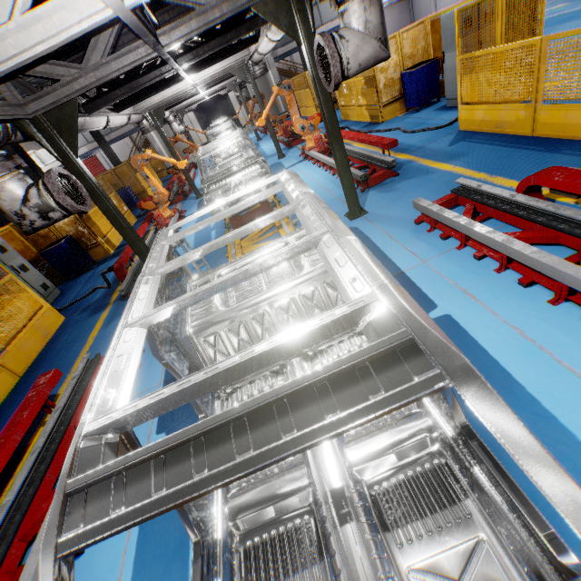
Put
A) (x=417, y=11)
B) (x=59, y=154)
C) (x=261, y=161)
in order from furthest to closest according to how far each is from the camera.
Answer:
(x=417, y=11), (x=261, y=161), (x=59, y=154)

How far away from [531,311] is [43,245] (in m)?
13.4

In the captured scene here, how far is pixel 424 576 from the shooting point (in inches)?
59.9

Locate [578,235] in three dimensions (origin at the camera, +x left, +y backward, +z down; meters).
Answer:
(-2.87, -2.89, -0.55)

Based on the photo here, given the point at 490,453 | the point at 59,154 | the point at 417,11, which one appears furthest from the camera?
the point at 417,11

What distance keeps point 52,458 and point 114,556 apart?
1.57 metres

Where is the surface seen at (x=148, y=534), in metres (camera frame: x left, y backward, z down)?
(1.25, -2.56, 2.15)

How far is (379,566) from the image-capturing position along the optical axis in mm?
1542

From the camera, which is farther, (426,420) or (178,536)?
(178,536)

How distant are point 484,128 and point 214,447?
8.19 metres

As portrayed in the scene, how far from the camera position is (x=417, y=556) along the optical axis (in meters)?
1.59

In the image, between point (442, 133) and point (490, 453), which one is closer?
point (490, 453)

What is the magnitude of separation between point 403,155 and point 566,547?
758 centimetres

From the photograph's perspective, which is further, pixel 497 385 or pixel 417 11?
pixel 417 11

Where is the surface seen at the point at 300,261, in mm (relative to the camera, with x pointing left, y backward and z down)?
(-99, -3006, -296)

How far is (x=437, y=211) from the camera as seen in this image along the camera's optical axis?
4.02 meters

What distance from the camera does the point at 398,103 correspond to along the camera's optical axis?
10.2 metres

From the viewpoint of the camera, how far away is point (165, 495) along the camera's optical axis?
0.85 m

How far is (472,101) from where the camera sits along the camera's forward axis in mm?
6395

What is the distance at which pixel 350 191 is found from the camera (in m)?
5.36

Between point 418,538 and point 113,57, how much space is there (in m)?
5.82

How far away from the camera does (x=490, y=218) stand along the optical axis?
13.4 feet

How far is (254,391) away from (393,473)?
1.36 metres
